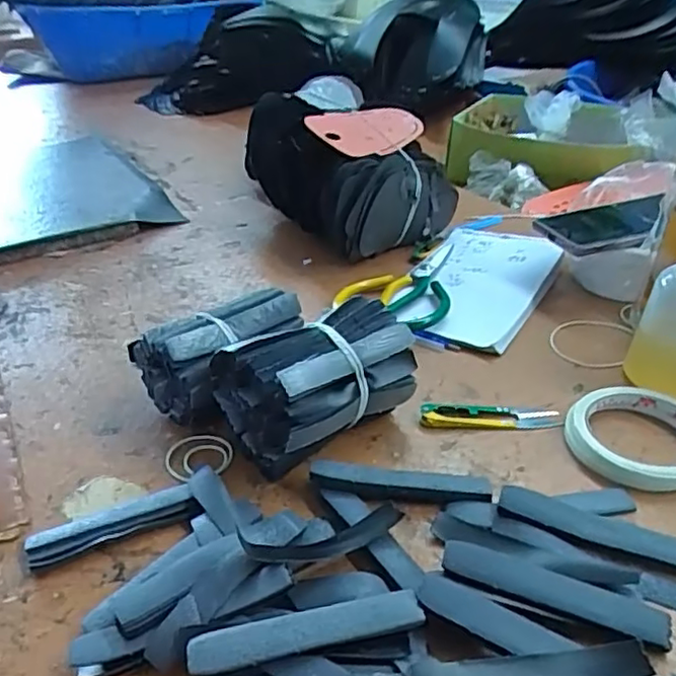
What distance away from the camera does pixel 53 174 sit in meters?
0.93

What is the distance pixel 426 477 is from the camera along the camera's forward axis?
0.41 metres

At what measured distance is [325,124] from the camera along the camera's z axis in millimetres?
720

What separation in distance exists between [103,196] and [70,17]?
0.79 meters

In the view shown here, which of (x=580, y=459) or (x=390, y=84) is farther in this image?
(x=390, y=84)

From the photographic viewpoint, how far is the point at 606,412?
0.48 meters

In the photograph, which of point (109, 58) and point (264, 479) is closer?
point (264, 479)

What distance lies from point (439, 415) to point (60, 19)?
4.416 feet

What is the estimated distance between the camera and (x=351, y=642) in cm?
31.1

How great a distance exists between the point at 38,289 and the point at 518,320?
0.48 meters

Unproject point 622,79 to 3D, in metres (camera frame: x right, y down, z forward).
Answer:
(0.505, -0.458, 1.165)

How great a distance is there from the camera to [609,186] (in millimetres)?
695

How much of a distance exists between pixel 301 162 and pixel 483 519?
1.578 feet

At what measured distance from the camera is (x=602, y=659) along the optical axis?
307 millimetres

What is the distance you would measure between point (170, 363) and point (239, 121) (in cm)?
88.1

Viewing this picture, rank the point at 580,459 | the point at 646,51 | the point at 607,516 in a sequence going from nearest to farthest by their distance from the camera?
1. the point at 607,516
2. the point at 580,459
3. the point at 646,51

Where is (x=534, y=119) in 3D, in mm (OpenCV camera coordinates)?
(285, -317, 948)

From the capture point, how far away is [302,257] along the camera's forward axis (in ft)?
2.38

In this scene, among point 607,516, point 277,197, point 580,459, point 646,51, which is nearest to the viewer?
point 607,516

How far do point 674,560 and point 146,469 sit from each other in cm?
33.7

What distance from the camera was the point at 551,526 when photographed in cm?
38.6

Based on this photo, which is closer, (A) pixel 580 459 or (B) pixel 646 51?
(A) pixel 580 459

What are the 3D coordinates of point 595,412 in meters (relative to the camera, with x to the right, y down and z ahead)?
(0.193, 0.057, 0.483)
